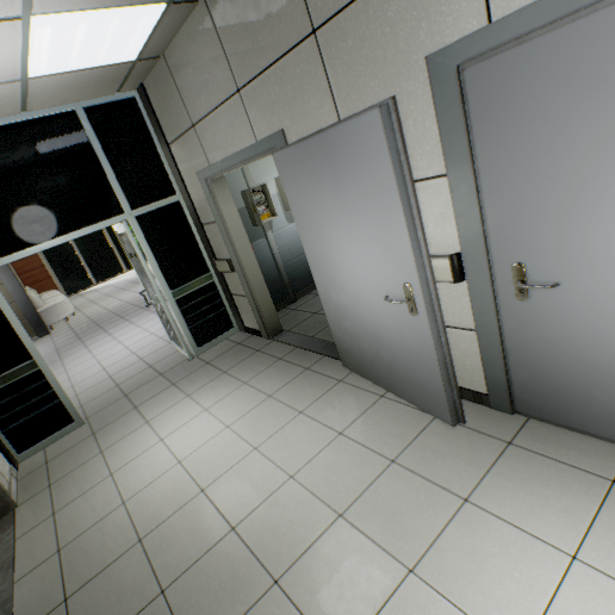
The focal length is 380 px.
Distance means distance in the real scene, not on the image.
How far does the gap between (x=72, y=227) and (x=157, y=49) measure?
2058mm

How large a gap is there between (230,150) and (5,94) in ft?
6.52

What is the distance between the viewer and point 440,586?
5.88 feet

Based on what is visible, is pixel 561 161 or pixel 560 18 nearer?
pixel 560 18

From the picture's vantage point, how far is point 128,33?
3.00 m

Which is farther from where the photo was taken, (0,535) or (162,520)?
(0,535)

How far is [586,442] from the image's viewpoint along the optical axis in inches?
88.8

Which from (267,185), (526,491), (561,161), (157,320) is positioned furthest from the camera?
(157,320)

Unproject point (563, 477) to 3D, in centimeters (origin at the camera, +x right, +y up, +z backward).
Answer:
(135, -90, -211)

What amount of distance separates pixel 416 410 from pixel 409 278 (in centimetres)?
115

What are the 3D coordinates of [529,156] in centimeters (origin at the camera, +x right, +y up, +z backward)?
(101, 69, -182)

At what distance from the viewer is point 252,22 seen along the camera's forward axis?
2.67 metres

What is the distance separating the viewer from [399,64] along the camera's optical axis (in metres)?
2.07

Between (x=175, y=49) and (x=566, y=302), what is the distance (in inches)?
148

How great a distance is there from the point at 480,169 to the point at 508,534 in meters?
1.81

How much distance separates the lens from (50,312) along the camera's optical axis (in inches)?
398

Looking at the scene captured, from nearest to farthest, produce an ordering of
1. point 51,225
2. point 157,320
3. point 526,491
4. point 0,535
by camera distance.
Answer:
1. point 526,491
2. point 0,535
3. point 51,225
4. point 157,320

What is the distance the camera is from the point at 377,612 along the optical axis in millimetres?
1767

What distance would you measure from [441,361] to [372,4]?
6.65ft

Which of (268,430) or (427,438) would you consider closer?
(427,438)

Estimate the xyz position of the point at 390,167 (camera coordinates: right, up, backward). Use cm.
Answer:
(42, 73, -202)

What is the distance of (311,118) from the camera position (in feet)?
8.82

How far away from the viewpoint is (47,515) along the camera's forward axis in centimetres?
307
